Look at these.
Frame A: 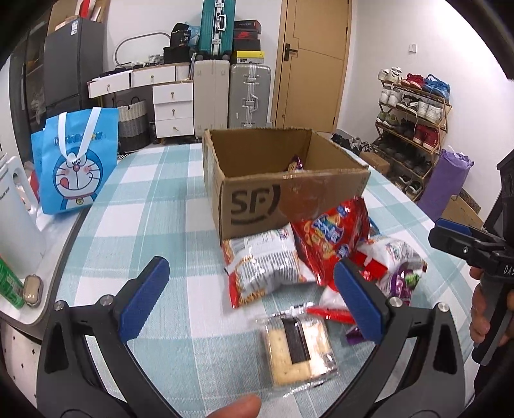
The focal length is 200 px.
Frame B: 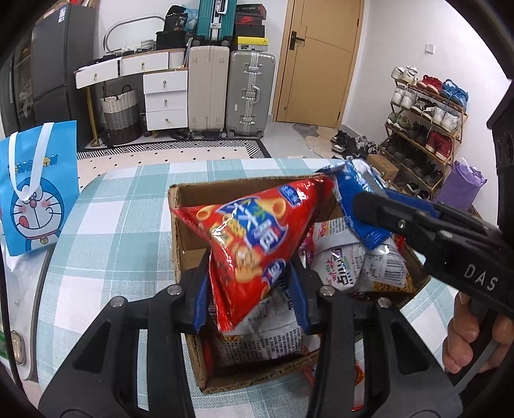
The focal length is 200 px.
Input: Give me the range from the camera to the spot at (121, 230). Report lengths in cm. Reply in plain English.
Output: 25 cm, roughly.
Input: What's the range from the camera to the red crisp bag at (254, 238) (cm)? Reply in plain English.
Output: Roughly 9 cm.
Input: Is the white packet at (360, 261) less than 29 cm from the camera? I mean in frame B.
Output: yep
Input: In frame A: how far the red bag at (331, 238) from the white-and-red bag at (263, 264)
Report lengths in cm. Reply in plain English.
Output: About 7 cm apart.
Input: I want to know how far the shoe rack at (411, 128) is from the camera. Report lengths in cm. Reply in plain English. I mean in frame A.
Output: About 125 cm.
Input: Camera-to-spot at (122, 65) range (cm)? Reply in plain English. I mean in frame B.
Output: Close to 102 cm.
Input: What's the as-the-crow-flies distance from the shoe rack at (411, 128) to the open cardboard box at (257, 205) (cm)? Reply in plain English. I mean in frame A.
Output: About 189 cm, straight-line.
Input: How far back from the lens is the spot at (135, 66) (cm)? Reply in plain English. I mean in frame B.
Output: It's roughly 106 cm from the lens.
